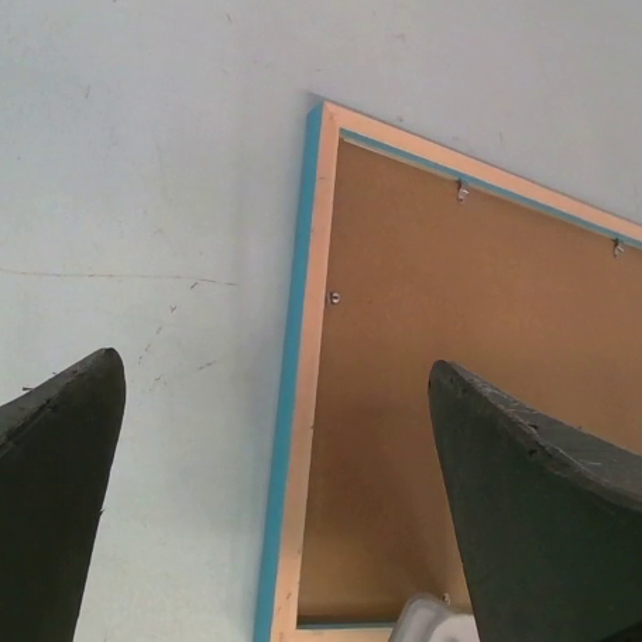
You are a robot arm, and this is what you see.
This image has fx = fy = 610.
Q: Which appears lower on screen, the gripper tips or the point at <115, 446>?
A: The point at <115, 446>.
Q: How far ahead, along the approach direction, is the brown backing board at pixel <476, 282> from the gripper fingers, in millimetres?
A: Around 215 millimetres.
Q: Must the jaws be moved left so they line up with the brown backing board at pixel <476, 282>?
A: No.
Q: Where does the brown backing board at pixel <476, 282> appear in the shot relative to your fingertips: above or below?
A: Above.
